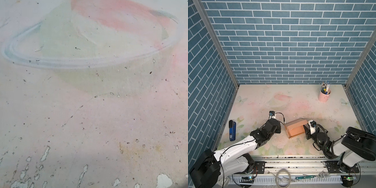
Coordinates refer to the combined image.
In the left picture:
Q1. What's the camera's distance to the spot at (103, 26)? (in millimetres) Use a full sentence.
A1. The spot at (103, 26) is at a depth of 347 millimetres.

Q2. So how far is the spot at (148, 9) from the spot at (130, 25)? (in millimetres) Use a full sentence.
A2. The straight-line distance between the spot at (148, 9) and the spot at (130, 25) is 58 millimetres.

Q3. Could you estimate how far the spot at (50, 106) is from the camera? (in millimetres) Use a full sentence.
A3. The spot at (50, 106) has a depth from the camera of 267 millimetres.

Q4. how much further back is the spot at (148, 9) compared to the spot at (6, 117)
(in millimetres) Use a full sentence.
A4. Seen from the camera, the spot at (148, 9) lies further off than the spot at (6, 117) by about 113 millimetres.

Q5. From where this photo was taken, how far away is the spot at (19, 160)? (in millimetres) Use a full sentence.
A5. The spot at (19, 160) has a depth from the camera of 233 millimetres.

